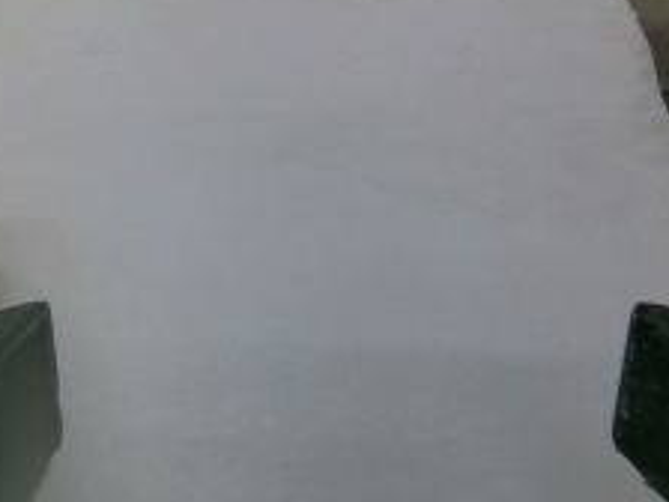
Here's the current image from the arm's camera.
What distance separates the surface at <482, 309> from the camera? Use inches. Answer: 7.0 in
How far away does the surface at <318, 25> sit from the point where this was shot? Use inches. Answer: 12.7 in
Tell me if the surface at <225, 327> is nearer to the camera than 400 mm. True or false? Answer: true
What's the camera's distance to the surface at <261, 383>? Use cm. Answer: 16.0 cm
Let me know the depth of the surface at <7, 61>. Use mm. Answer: 314 mm
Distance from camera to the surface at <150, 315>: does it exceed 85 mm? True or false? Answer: true
